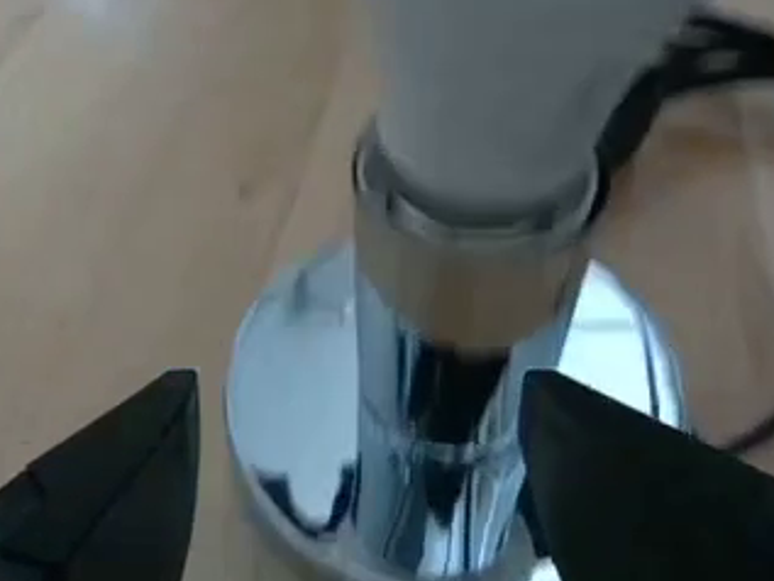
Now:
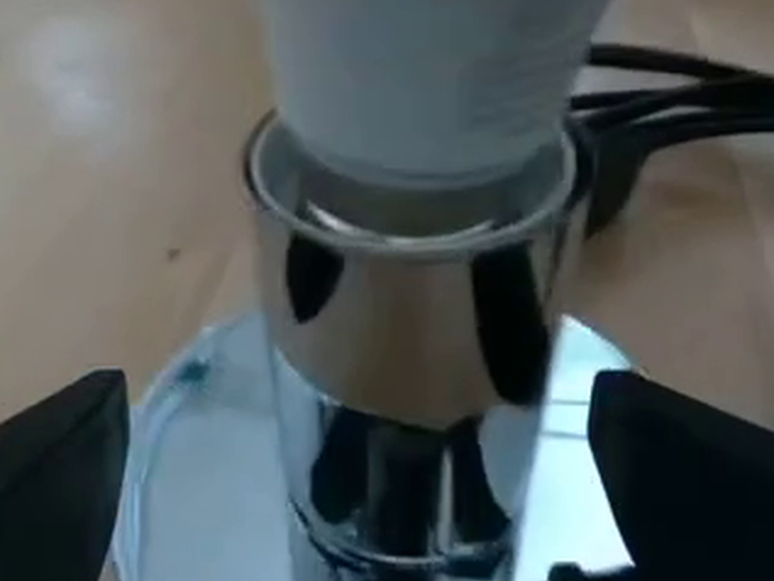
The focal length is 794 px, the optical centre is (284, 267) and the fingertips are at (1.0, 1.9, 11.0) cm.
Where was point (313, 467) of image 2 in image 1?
[385, 377]
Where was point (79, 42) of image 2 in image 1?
out of view
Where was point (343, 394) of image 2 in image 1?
[414, 327]
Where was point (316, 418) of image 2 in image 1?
[392, 343]
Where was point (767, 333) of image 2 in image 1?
[750, 264]
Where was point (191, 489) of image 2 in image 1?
[283, 385]
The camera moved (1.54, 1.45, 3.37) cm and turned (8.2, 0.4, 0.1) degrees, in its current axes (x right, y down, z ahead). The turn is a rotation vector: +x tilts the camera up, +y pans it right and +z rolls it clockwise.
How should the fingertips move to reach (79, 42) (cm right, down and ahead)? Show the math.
In image 1: out of view, so can't triangulate
Estimated depth: about 32.5 cm
Right of the camera = (x - centre x) * depth / focal length = (79 - 284) * 32.5 / 794 = -8.4 cm
Down from the camera = (y - centre y) * depth / focal length = (42 - 267) * 32.5 / 794 = -9.2 cm
From the fingertips = (right, down, depth) - fingertips = (-8.4, -9.2, 32.5) - (1.0, 1.9, 11.0) = (-9.4, -11.1, 21.5) cm
Is that point where the fingertips would close? no
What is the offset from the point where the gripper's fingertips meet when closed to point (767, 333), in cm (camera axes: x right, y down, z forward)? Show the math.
In image 1: (750, 264)
Lens distortion: small
Corrected for the turn = (750, 264) rotated by (-8.2, -0.4, -0.1) degrees = (747, 377)
Shift in y = 377 - 333 = 44 px
Pixels from centre = 377 - 267 = 110 px
Depth = (focal length * move down - pixels from centre * move ahead) / shift = (794 * 1.45 - 110 * 3.37) / 44 = (1151.3 - 370.7) / 44 = 780.6 / 44 = 17.7 cm
Right of the camera = (x - centre x) * depth / focal length = (767 - 284) * 17.7 / 794 = 10.8 cm
Down from the camera = (y - centre y) * depth / focal length = (333 - 267) * 17.7 / 794 = 1.5 cm
From the fingertips = (right, down, depth) - fingertips = (10.8, 1.5, 17.7) - (1.0, 1.9, 11.0) = (9.8, -0.4, 6.7) cm
Is that point where the fingertips would close? no
